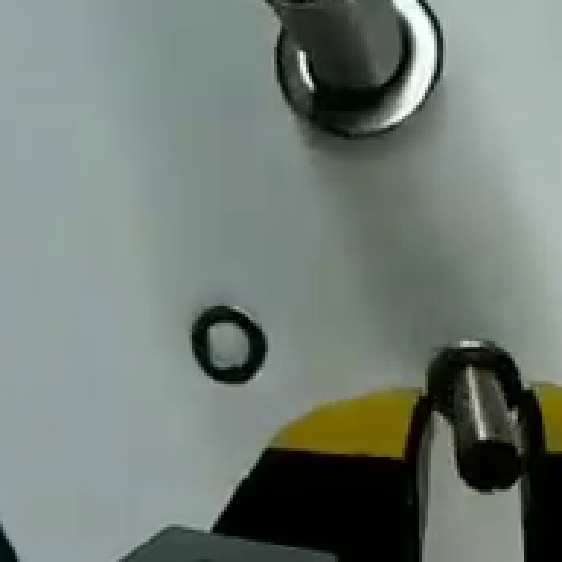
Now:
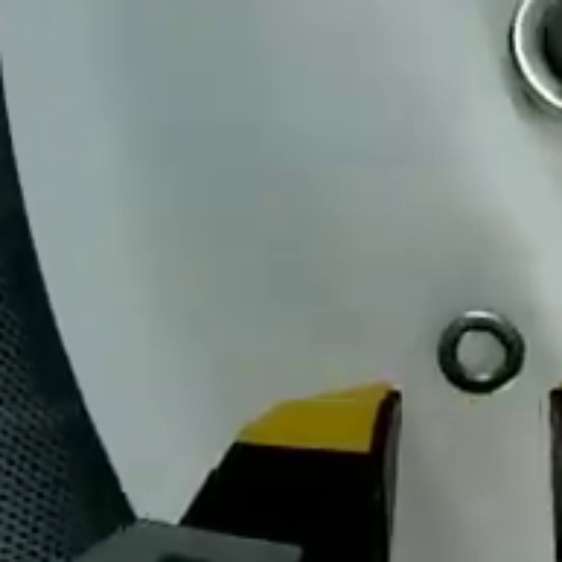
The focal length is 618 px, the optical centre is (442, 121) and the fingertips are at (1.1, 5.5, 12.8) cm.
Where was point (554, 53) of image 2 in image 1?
[315, 73]
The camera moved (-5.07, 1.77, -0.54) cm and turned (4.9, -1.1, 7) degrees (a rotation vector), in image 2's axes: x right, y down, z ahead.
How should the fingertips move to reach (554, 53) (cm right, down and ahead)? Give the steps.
In image 1: (315, 73)
Lens distortion: small
With the camera's turn undone = (315, 73) rotated by (-4.9, 1.1, -7) degrees = (326, 141)
Parallax in x = 326 - 554 = -228 px
Pixels from centre = 326 - 442 = -116 px
Depth = (focal length × move right - pixels from centre × move ahead) / parallax = (618 × (-5.07) - (-116) × (-0.54)) / (-228) = (-3133.26 - 62.64) / (-228) = -3195.9 / (-228) = 14.0 cm
Right of the camera = (x - centre x) × depth / focal length = (554 - 442) × 14.0 / 618 = 2.5 cm
Down from the camera = (y - centre y) × depth / focal length = (53 - 121) × 14.0 / 618 = -1.5 cm
Offset = (right, down, depth) - fingertips = (2.5, -1.5, 14.0) - (1.1, 5.5, 12.8) = (1.4, -7.0, 1.2) cm
Between the fingers? no
